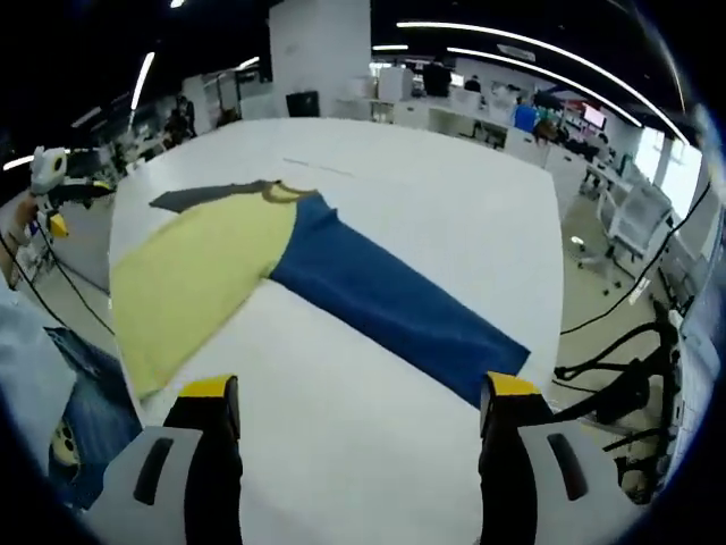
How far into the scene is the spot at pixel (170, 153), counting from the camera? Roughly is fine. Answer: 118 centimetres
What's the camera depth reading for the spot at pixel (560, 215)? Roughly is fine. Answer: 157 centimetres
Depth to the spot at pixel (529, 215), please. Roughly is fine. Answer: 41 centimetres
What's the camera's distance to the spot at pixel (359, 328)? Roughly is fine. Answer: 24 centimetres
